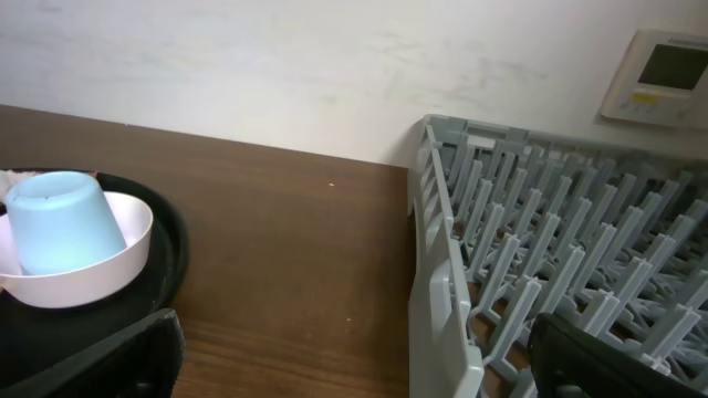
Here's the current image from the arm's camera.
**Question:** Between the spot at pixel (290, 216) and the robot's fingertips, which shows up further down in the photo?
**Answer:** the robot's fingertips

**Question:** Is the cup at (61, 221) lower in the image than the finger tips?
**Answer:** no

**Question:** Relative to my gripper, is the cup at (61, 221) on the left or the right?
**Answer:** left

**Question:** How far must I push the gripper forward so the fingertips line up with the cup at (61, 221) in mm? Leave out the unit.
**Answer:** 150

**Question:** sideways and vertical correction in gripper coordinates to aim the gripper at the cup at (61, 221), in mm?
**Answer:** left by 207 and down by 49

